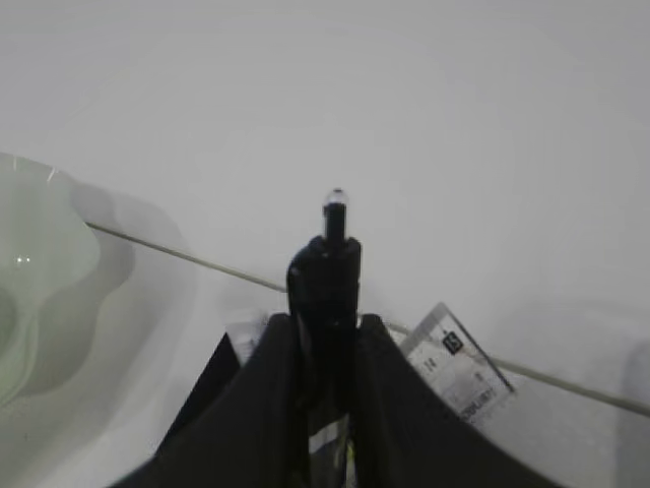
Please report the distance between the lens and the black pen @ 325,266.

It's 10.3 cm away.

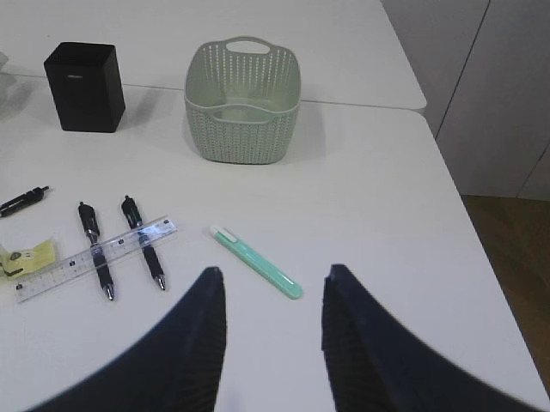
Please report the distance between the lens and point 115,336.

It's 38.3 cm away.

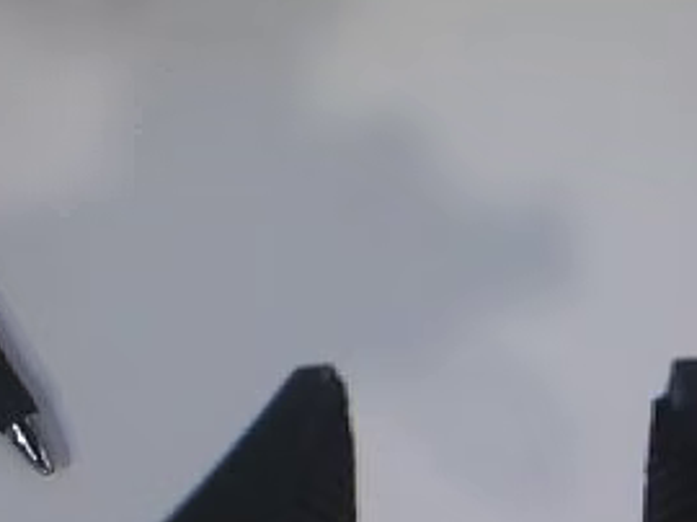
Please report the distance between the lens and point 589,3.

It's 38.6 cm away.

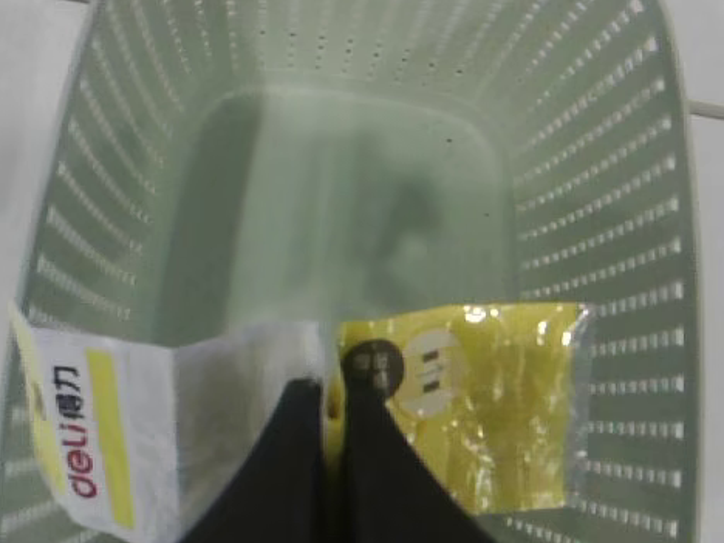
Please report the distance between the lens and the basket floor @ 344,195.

It's 27.3 cm away.

